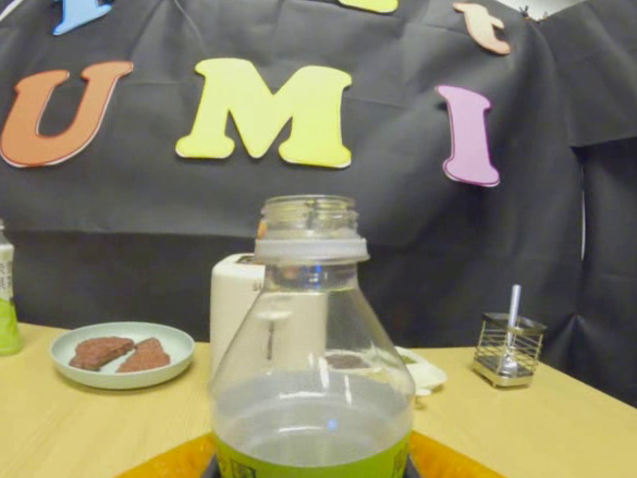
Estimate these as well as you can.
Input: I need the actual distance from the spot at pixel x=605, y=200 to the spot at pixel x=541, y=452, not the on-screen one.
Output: About 896 millimetres.
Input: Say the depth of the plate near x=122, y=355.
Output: Depth: 395 millimetres.
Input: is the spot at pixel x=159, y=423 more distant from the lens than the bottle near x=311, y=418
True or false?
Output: true
